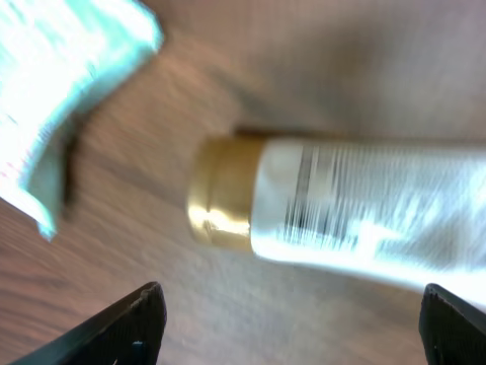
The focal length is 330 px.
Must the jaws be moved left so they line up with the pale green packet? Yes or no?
Yes.
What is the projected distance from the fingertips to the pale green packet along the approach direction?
The pale green packet: 6.9 cm.
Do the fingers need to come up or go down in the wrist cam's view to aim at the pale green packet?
Up from the camera's view.
